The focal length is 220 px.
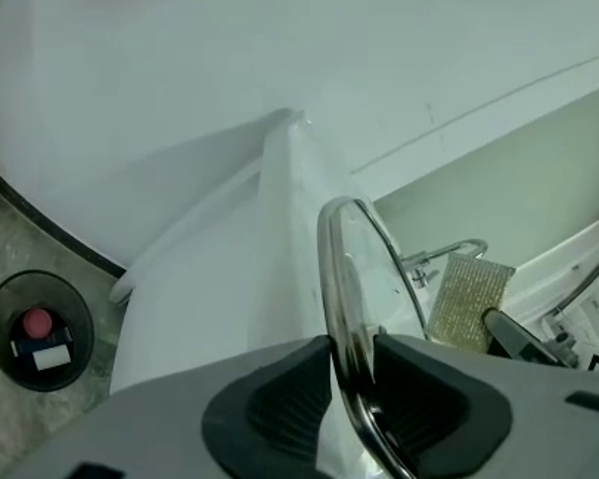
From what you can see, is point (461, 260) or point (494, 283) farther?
point (461, 260)

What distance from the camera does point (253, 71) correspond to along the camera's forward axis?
0.288 m

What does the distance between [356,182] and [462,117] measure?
252 mm

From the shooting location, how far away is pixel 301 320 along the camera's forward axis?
0.137 meters

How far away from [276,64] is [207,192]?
265 millimetres

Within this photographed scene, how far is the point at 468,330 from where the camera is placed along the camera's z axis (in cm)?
22.1

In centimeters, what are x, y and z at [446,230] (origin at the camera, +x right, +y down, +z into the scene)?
(60.0, -3.3, 78.8)

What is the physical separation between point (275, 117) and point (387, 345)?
1.197ft

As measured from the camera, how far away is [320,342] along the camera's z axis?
9.6 cm

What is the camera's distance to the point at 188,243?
0.454 m

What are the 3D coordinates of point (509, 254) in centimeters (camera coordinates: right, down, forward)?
(132.4, 11.3, 103.2)

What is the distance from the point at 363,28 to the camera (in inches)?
9.17

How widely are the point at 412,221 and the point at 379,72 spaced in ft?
1.910

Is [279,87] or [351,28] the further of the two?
[279,87]

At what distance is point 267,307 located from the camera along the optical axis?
6.00 inches

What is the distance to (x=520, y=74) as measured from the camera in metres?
0.227

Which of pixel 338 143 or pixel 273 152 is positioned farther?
pixel 338 143

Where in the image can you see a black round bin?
(42,330)
